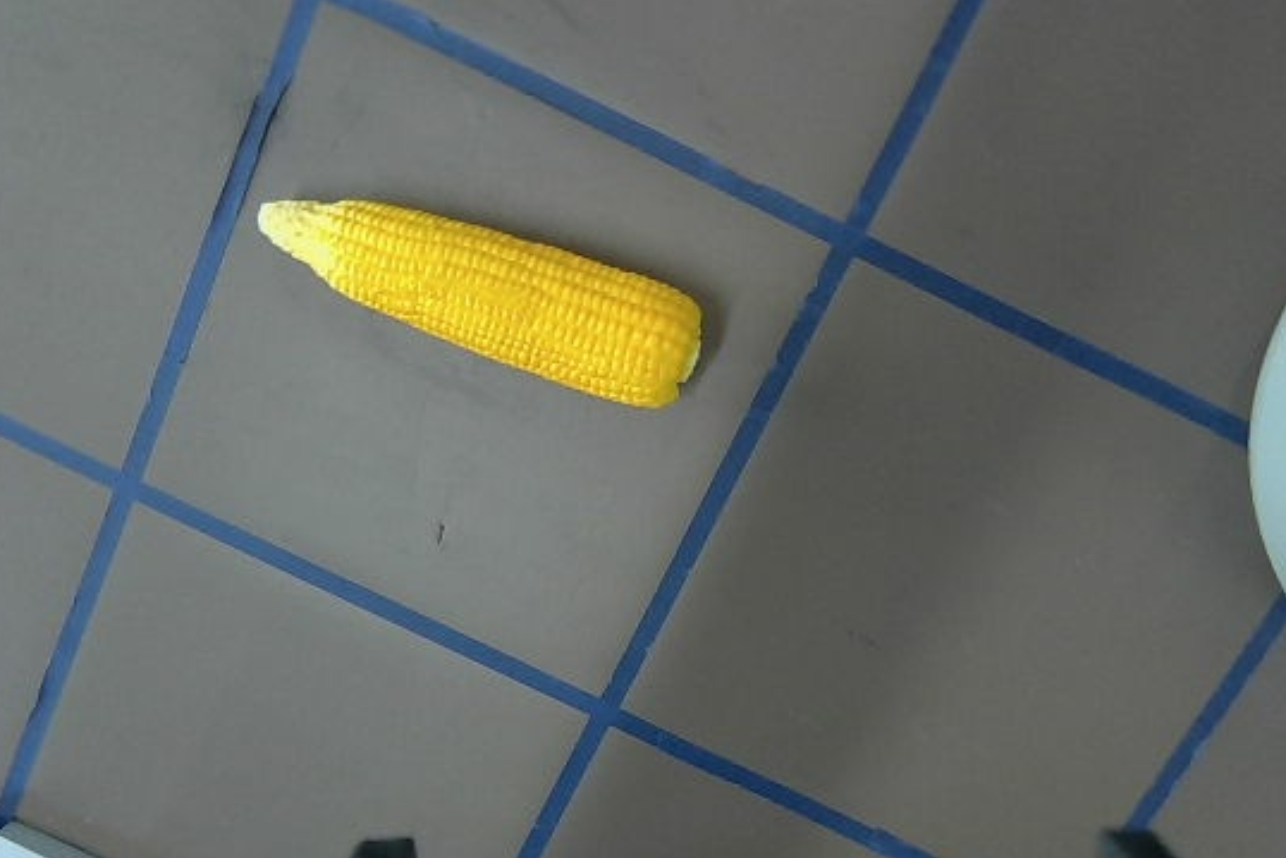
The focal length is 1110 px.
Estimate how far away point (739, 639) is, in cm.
49.7
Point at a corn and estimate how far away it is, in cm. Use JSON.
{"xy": [598, 328], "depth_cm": 42.4}
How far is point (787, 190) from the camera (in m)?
0.451
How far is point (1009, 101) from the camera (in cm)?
43.7
